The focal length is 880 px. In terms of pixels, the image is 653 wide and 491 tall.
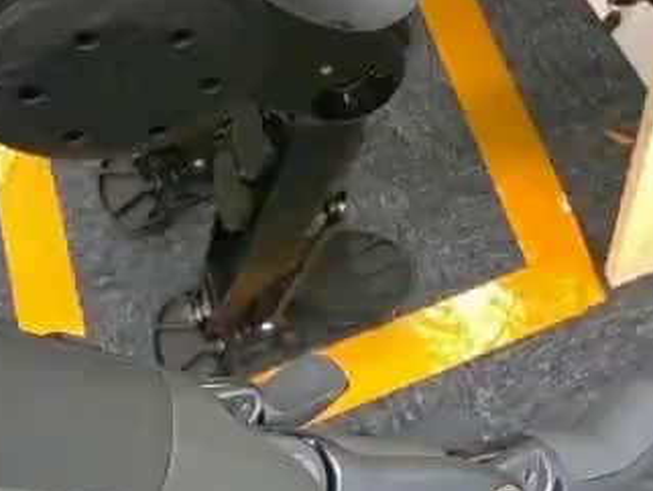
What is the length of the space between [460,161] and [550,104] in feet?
0.36

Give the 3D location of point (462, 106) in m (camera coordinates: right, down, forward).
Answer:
(0.136, -0.136, 0.852)

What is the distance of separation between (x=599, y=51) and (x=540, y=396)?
0.36m

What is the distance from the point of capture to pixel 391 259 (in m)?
0.80

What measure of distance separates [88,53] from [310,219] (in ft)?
0.99

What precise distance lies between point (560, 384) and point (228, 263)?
0.30 metres

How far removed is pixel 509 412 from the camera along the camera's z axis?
28.96 inches

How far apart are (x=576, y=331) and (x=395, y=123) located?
0.27 m

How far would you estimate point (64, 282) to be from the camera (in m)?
0.85

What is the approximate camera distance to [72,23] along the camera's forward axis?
0.29 metres

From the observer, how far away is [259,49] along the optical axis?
0.33 m

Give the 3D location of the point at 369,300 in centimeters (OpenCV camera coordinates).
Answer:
(4.0, 4.8, 78.5)

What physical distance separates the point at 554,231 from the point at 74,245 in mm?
448

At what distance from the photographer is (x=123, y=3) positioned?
0.29 meters

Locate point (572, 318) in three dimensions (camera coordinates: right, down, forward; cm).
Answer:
(21.7, 6.4, 75.7)

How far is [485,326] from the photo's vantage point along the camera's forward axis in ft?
2.51

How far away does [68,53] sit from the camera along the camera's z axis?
30.0cm

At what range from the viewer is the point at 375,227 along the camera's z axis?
2.677ft
